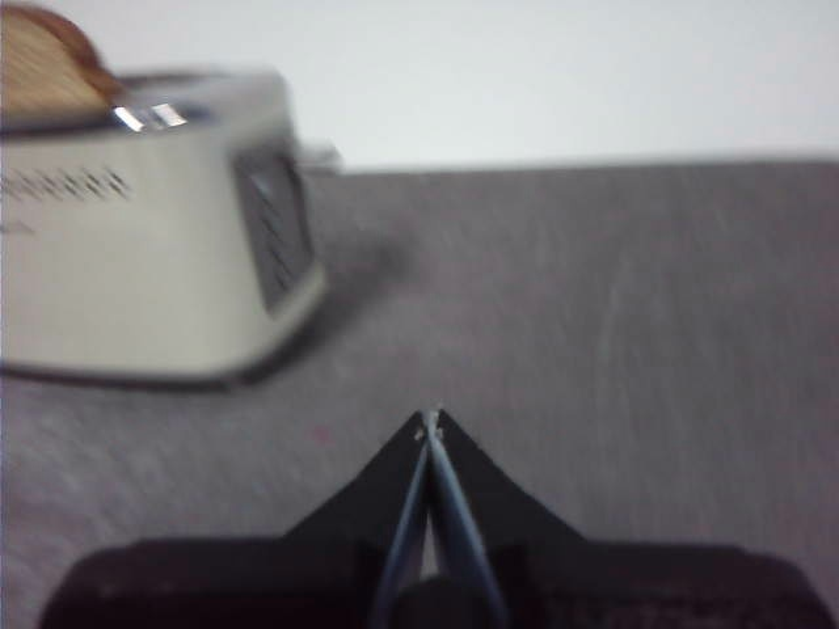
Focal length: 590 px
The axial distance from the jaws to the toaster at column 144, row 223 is 20 centimeters.
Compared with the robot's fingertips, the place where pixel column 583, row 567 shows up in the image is lower.
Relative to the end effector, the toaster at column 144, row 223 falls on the left.
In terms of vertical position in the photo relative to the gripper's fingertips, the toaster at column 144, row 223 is further up.
